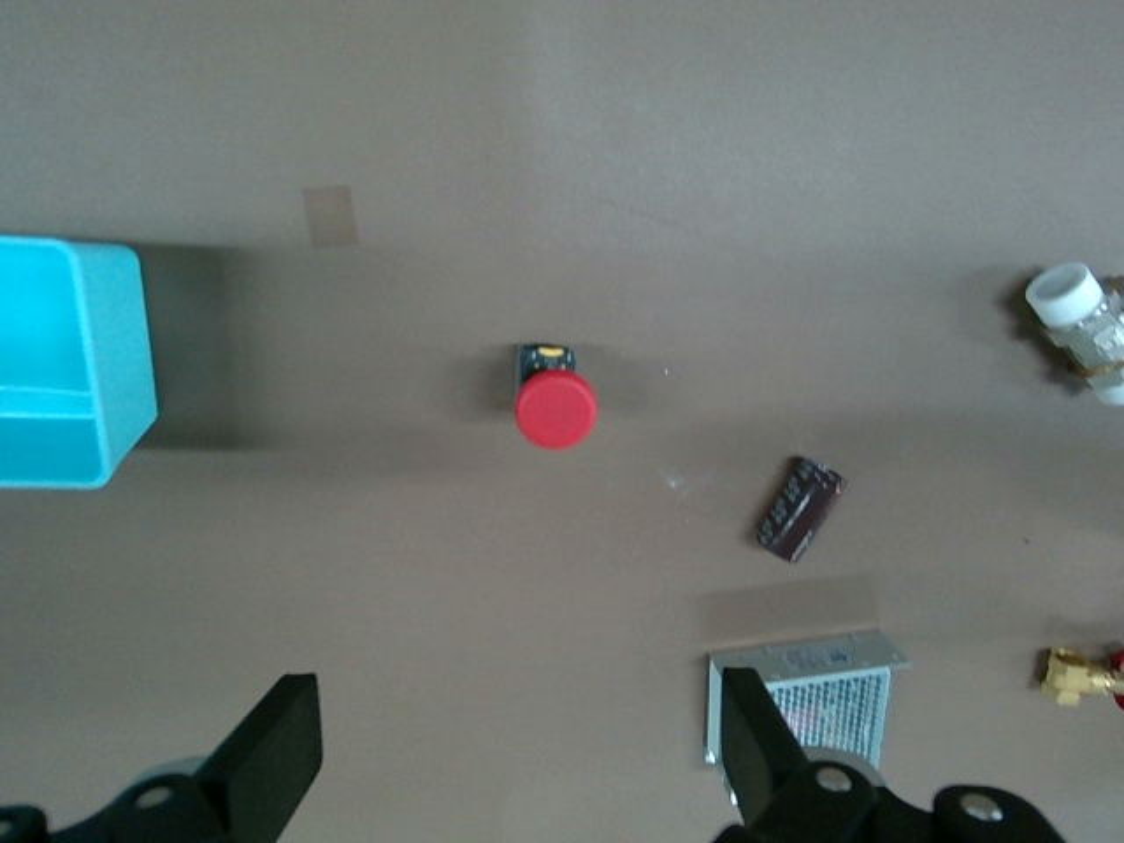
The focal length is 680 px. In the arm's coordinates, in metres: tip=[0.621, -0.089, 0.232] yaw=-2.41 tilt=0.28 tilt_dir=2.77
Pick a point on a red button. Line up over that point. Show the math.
Red button: at (555, 404)
Where the gripper would land: (493, 400)
Error right in the picture ≈ 0.027 m
Error up in the picture ≈ 0.019 m
Picture right, in the arm's axes = (cos(yaw), sin(yaw)) = (cos(-2.41), sin(-2.41)) = (-0.744, -0.668)
Picture up, in the arm's axes = (-sin(yaw), cos(yaw)) = (0.668, -0.744)
Move = error right · picture right + error up · picture up = 0.027 · (-0.744, -0.668) + 0.019 · (0.668, -0.744) = (-0.007, -0.032) m
Goal = tip + move = (0.621, -0.089) + (-0.007, -0.032) = (0.614, -0.121) m
Distance to move = √((-0.007)² + (-0.032)²) = 0.033 m
Lined up before the move (within 0.02 m)? 0.033 ≥ 0.02, so no
